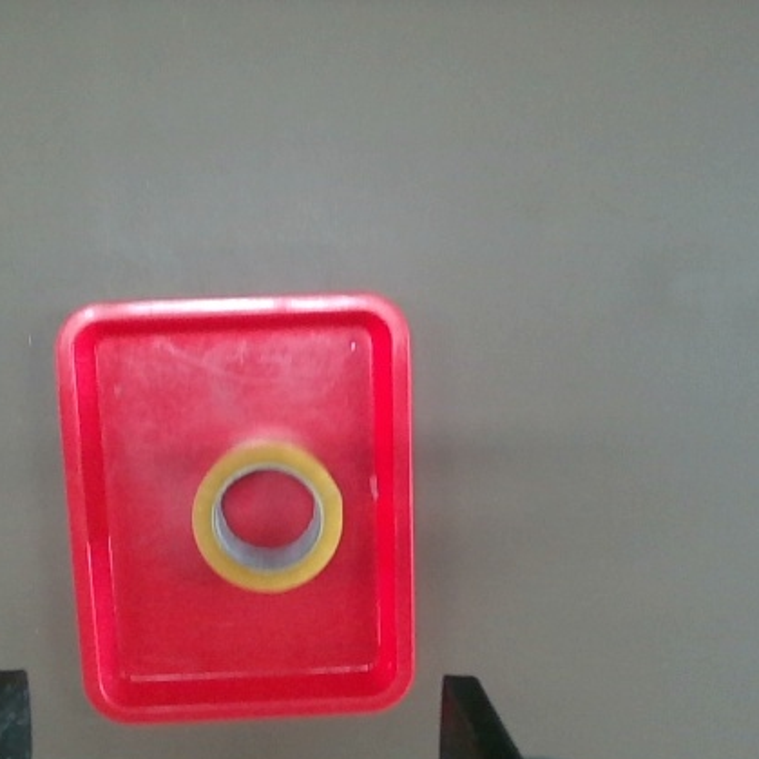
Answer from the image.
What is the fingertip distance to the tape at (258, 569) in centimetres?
roughly 37.2 centimeters
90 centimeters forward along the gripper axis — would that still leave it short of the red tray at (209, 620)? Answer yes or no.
No
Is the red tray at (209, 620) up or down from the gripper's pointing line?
It's down in the gripper's frame.
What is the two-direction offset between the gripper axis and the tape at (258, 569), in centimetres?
Move the gripper 0.9 centimeters to the left and 8.3 centimeters down.
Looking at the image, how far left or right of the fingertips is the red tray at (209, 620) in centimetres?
Best guess: 5.2 centimeters to the left.
